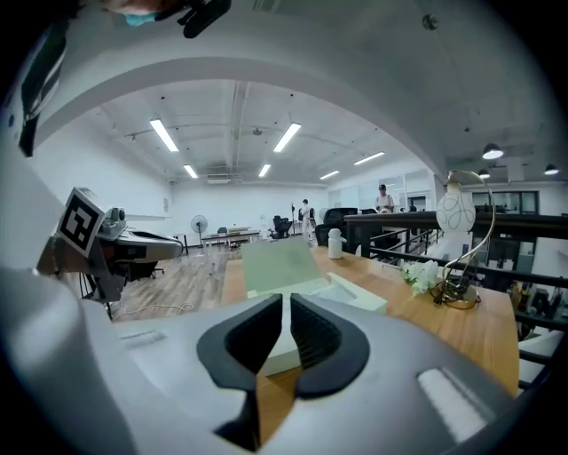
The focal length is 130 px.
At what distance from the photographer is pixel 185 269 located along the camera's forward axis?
2.762 meters

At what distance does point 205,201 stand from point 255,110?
426.8cm

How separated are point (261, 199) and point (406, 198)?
589.7 cm

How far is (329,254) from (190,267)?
11.348ft

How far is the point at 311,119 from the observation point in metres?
3.015

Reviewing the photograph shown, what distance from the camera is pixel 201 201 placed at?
530.1cm

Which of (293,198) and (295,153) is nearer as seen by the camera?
(295,153)

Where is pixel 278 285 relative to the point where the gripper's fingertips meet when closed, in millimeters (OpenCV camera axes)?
(-15, 177, 393)

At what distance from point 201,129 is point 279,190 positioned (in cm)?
401.9

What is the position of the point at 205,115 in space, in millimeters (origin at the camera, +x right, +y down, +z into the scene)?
(-1725, -2443, 2190)

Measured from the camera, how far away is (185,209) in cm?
510.3

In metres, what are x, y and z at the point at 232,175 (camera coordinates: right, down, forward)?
(-2.234, -2.221, 5.363)

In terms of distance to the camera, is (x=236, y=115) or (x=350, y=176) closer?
(x=236, y=115)

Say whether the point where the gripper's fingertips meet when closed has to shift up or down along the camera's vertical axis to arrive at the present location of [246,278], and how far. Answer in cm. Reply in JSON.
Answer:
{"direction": "down", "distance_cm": 14.9}

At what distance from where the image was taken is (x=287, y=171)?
19.682ft

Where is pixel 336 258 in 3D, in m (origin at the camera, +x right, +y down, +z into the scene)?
(0.335, 0.198, 0.804)

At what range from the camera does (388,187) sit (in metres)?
4.391

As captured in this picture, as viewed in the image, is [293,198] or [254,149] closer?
[254,149]

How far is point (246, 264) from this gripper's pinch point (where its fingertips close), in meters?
0.468

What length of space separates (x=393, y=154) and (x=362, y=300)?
5.981 m

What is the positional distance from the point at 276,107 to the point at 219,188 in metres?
4.153

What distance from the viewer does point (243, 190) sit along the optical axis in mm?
5769

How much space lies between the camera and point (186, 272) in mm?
2587

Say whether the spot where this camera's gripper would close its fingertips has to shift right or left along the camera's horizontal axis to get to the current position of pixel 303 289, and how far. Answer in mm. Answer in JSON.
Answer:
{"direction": "right", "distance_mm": 83}

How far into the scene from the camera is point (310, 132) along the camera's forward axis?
142.42 inches

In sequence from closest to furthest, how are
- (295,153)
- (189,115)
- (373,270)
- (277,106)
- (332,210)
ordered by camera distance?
(373,270), (332,210), (189,115), (277,106), (295,153)

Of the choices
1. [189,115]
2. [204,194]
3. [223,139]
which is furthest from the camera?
[204,194]
